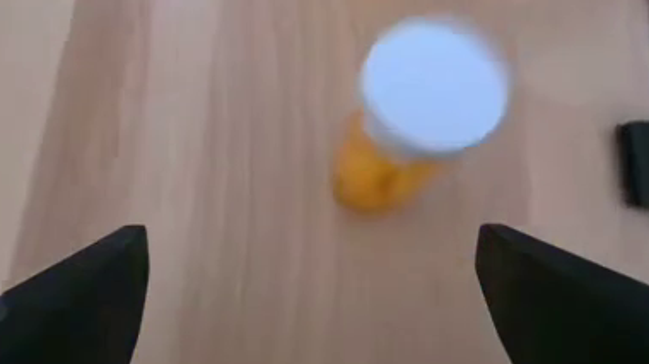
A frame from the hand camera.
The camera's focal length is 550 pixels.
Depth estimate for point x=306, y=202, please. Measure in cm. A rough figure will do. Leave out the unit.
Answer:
16
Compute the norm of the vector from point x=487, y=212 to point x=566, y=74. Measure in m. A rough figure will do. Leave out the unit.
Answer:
0.05
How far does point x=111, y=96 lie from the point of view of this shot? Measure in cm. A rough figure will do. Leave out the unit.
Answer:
16
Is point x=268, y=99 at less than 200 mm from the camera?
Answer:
Yep
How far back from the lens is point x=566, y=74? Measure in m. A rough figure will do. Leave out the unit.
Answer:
0.18
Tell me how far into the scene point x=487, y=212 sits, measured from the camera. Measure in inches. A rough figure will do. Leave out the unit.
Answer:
6
